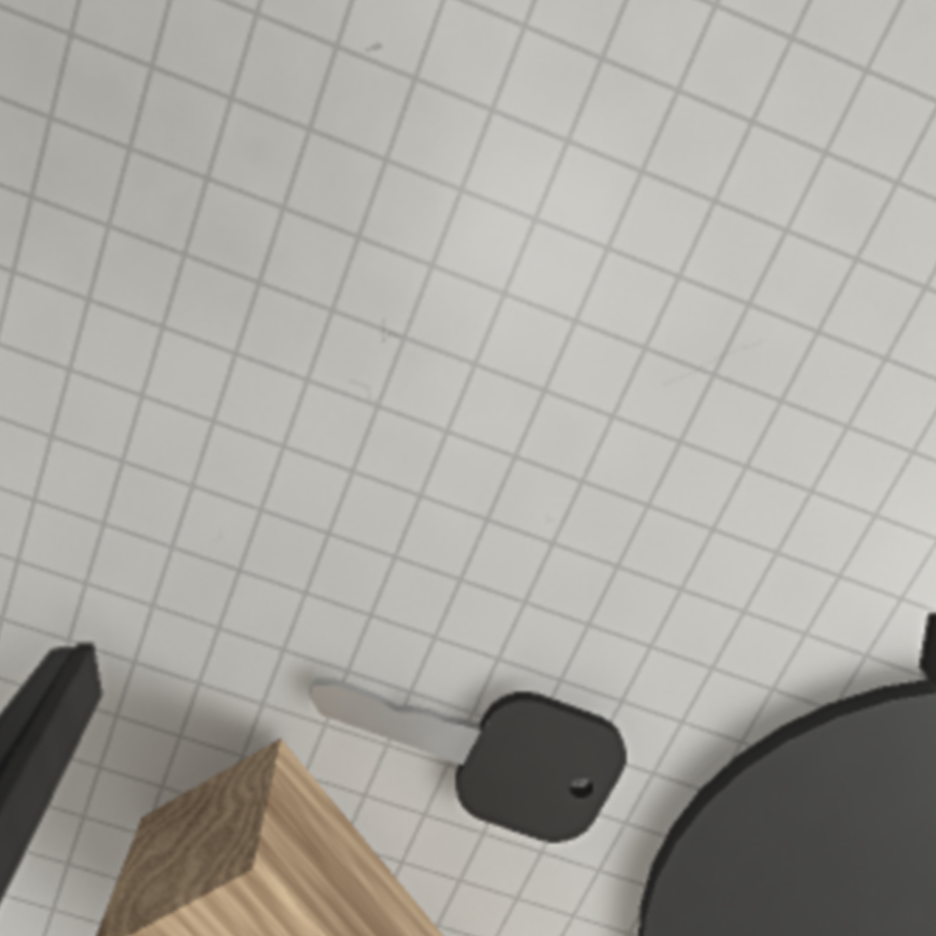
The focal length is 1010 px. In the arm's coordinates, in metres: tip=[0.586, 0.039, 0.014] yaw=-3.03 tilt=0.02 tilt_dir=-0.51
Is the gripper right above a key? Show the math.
Key: pixel (501, 754)
Spot straight below the gripper: (484, 500)
Offset right in the picture ~ 0.002 m
Offset up in the picture ~ -0.044 m
Picture right, in the arm's axes = (cos(yaw), sin(yaw)) = (cos(-3.03), sin(-3.03)) = (-0.994, -0.111)
Picture up, in the arm's axes = (-sin(yaw), cos(yaw)) = (0.111, -0.994)
Move = offset right * picture right + offset up * picture up = 0.002 * (-0.994, -0.111) + (-0.044) * (0.111, -0.994) = (-0.007, 0.044) m
Goal = tip + move = (0.586, 0.039) + (-0.007, 0.044) = (0.579, 0.083) m
Distance to move = sqrt((-0.007)**2 + 0.044**2) = 0.045 m
Lined up (within 0.02 m)? 0.045 >= 0.02, so no
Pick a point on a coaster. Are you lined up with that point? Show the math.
Coaster: pixel (892, 928)
Spot straight below the gripper: (484, 500)
Offset right in the picture ~ 0.070 m
Offset up in the picture ~ -0.080 m
Picture right, in the arm's axes = (cos(yaw), sin(yaw)) = (cos(-3.03), sin(-3.03)) = (-0.994, -0.111)
Picture up, in the arm's axes = (-sin(yaw), cos(yaw)) = (0.111, -0.994)
Move = offset right * picture right + offset up * picture up = 0.070 * (-0.994, -0.111) + (-0.080) * (0.111, -0.994) = (-0.078, 0.072) m
Goal = tip + move = (0.586, 0.039) + (-0.078, 0.072) = (0.508, 0.111) m
Distance to move = sqrt((-0.078)**2 + 0.072**2) = 0.106 m
Lined up (within 0.02 m)? 0.106 >= 0.02, so no
